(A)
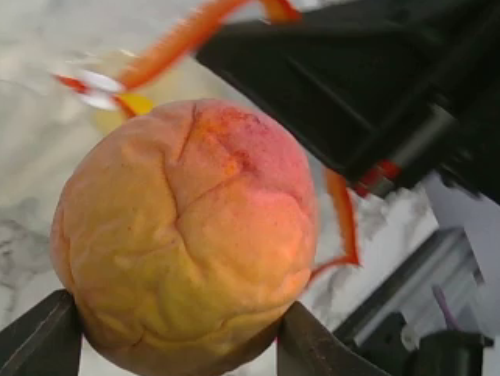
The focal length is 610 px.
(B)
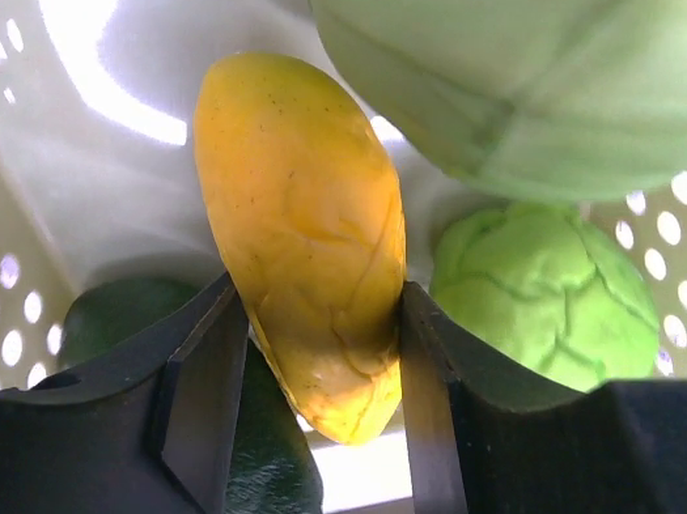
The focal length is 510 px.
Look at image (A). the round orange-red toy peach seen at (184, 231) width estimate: 6 centimeters
